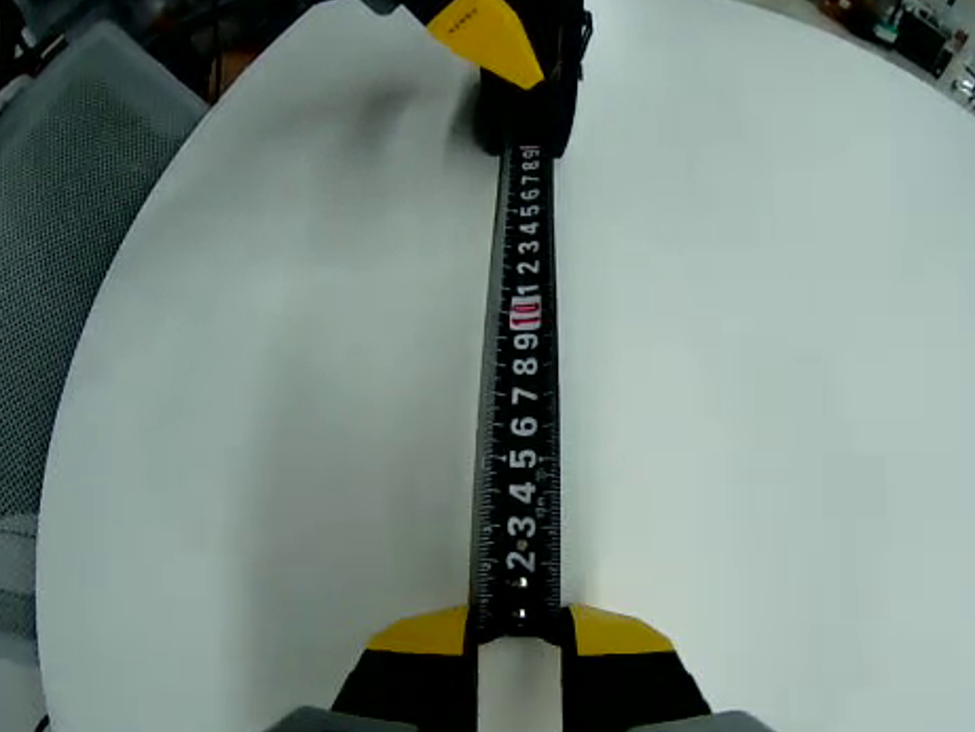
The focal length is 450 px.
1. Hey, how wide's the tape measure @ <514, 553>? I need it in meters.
Approximately 0.022 meters
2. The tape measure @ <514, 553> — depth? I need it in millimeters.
Approximately 118 millimeters
